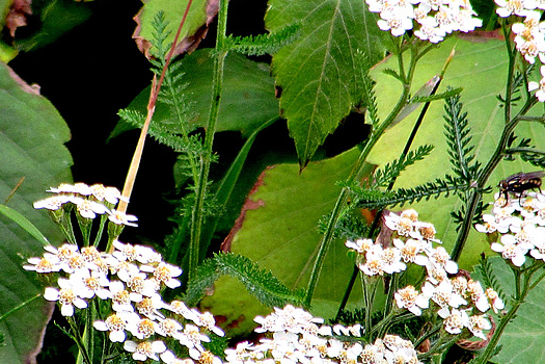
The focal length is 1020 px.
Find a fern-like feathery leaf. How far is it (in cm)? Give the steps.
Pixel: (245, 277)
Edge pixels: (196, 271), (303, 292)
Size in pixels = √((303 - 196)² + (292 - 271)²) = 109 px
Actual size ≈ 2.0 cm
Distance from the camera = focal length · actual size / size in pixels = 1020 · 2.0 / 109 = 18.7 cm
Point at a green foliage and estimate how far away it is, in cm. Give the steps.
Pixel: (406, 193)
Edge pixels: (354, 201), (470, 185)
Size in pixels = √((470 - 354)² + (201 - 185)²) = 117 px
Actual size ≈ 2.1 cm
Distance from the camera = focal length · actual size / size in pixels = 1020 · 2.1 / 117 = 18.3 cm
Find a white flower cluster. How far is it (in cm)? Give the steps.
Pixel: (128, 297)
Edge pixels: (61, 245), (200, 356)
Size in pixels = √((200 - 61)² + (356 - 245)²) = 178 px
Actual size ≈ 2.8 cm
Distance from the camera = focal length · actual size / size in pixels = 1020 · 2.8 / 178 = 16.0 cm
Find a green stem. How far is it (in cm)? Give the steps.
Pixel: (362, 162)
Edge pixels: (304, 304), (416, 48)
Size in pixels = √((416 - 304)² + (304 - 48)²) = 279 px
Actual size ≈ 5.2 cm
Distance from the camera = focal length · actual size / size in pixels = 1020 · 5.2 / 279 = 19.0 cm
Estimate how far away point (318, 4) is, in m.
0.222
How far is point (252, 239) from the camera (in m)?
0.231
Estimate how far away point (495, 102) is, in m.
0.230
